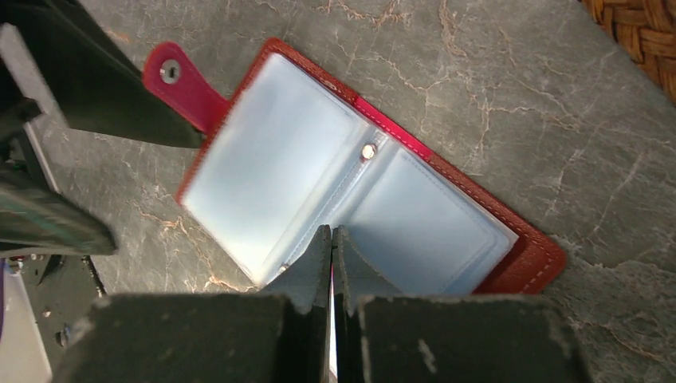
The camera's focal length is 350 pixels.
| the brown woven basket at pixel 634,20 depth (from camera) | 8.9 centimeters. |
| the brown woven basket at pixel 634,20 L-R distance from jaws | Right: 7.9 centimeters. |
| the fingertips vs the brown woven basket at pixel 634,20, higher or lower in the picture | Lower. |
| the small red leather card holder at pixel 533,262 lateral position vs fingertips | Right: 6.7 centimeters. |
